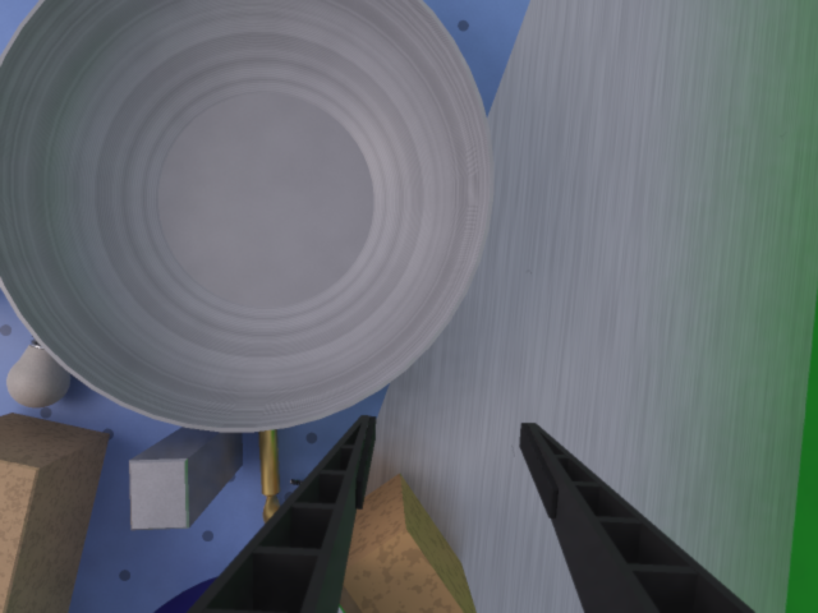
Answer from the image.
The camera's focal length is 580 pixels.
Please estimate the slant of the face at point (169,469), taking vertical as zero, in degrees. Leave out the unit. 90
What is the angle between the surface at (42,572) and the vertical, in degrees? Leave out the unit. 0
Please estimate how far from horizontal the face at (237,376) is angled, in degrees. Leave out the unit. 43
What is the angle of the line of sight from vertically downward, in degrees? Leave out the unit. 3
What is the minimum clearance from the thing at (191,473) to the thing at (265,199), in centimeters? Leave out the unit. 0.5
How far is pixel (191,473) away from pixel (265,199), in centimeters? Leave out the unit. 13.1
